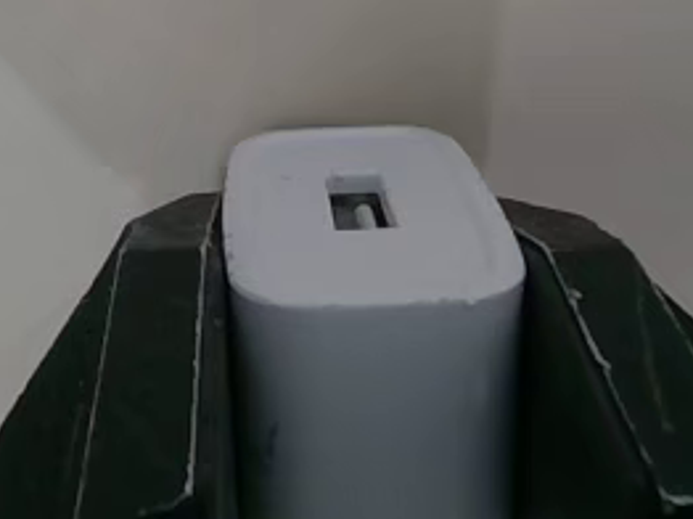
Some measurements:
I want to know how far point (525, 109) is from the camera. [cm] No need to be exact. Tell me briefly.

The range from the camera to point (525, 109) is 11 cm.

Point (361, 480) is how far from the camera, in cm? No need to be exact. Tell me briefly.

Seen from the camera, point (361, 480) lies at a depth of 8 cm.

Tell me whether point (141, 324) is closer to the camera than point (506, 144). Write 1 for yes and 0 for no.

1

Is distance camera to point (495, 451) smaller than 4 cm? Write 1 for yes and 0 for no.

0

